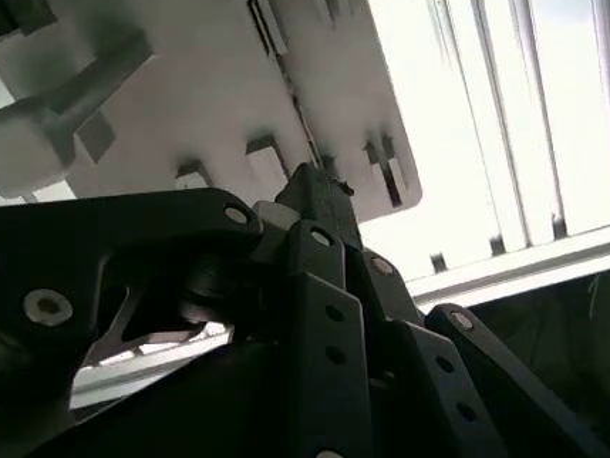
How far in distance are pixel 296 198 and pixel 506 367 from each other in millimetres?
68

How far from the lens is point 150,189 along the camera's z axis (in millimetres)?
350

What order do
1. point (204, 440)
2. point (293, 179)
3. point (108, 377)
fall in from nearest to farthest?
point (204, 440) → point (293, 179) → point (108, 377)

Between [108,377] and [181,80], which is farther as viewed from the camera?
[108,377]

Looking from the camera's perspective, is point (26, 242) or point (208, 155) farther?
point (208, 155)

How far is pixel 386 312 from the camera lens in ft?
0.368

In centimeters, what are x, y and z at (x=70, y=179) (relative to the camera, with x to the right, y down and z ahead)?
(-14.7, -3.1, 34.7)

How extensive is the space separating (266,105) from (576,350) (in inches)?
55.61

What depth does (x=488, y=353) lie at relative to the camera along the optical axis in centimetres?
11.5

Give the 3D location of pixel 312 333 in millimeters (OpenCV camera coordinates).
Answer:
(1, 16, 87)

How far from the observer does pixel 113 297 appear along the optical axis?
3.83 inches

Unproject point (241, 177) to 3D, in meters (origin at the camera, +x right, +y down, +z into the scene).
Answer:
(-0.039, -0.032, 0.344)

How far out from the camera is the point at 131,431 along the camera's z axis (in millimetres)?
67

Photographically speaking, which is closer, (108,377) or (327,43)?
(327,43)

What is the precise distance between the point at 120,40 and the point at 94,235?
24.7 centimetres

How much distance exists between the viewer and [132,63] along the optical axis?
0.912 ft

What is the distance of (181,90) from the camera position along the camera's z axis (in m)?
0.316

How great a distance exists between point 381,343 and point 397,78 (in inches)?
9.51

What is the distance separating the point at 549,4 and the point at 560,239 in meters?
0.152

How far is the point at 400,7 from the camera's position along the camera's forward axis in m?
0.301

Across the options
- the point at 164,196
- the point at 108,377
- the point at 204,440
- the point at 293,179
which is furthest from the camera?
the point at 108,377

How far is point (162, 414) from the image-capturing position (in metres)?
0.071
